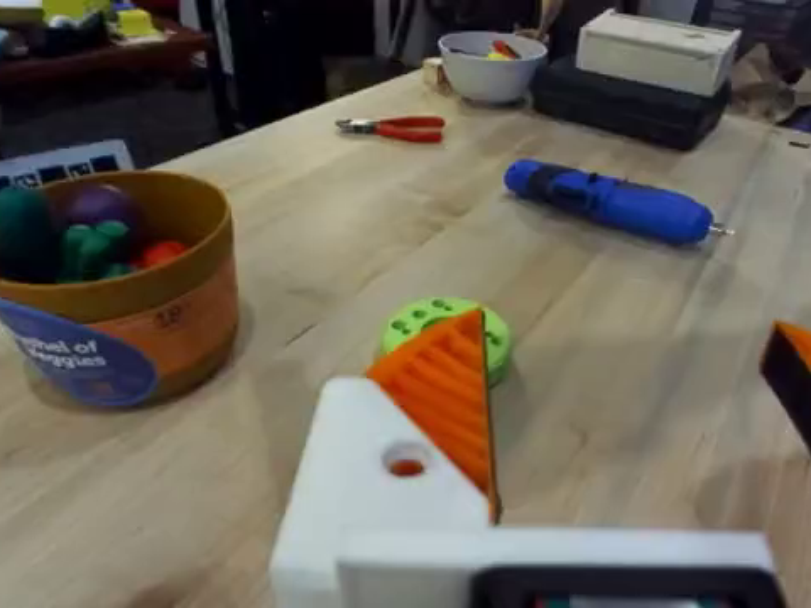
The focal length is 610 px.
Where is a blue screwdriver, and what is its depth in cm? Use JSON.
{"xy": [651, 211], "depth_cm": 56.5}
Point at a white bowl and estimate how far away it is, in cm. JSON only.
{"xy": [490, 81], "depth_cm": 82.6}
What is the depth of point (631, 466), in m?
0.365
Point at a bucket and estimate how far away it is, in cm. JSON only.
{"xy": [125, 336], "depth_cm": 33.7}
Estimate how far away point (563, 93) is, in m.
0.822
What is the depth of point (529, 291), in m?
0.505
